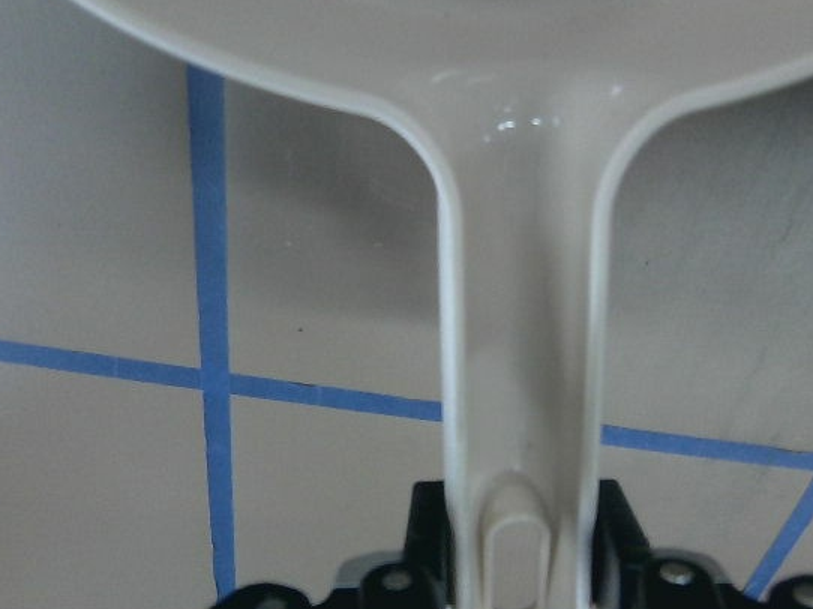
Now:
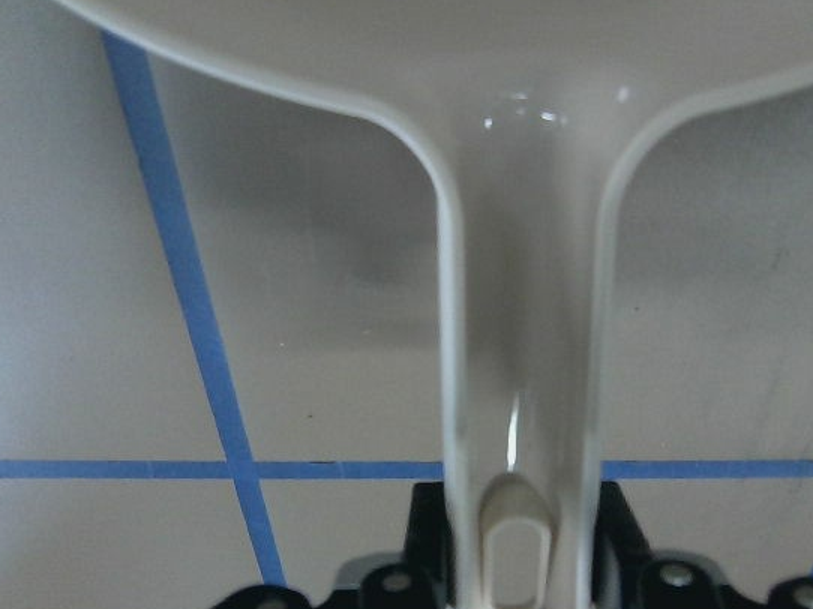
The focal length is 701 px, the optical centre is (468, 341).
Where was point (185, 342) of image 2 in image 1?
[185, 228]
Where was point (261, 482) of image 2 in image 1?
[232, 398]
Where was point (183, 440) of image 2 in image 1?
[159, 339]
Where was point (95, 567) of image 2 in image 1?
[31, 473]
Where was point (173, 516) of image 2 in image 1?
[129, 425]
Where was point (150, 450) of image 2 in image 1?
[121, 346]
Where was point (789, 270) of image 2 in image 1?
[795, 246]
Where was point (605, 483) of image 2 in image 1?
on the gripper
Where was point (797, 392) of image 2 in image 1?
[779, 374]
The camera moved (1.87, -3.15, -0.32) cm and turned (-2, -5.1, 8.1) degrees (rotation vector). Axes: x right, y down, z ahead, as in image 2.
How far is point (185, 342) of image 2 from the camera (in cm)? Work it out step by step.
Match in image 1: (185, 228)
Lens distortion: small
Corrected for the turn = (185, 228) rotated by (2, 5.1, -8.1) degrees = (240, 243)
Disparity in y = 243 - 342 = -99 px
Pixels from centre = 243 - 341 = -98 px
Depth = (focal length * move down - pixels from centre * move ahead) / disparity = (701 * (-3.15) - (-98) * (-0.32)) / (-99) = (-2208.15 - 31.36) / (-99) = -2239.51 / (-99) = 22.6 cm
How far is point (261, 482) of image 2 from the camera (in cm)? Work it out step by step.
Match in image 1: (232, 398)
Lens distortion: small
Corrected for the turn = (232, 398) rotated by (2, 5.1, -8.1) degrees = (308, 400)
Disparity in y = 400 - 482 = -82 px
Pixels from centre = 400 - 341 = 59 px
Depth = (focal length * move down - pixels from centre * move ahead) / disparity = (701 * (-3.15) - 59 * (-0.32)) / (-82) = (-2208.15 - (-18.88)) / (-82) = -2189.27 / (-82) = 26.7 cm
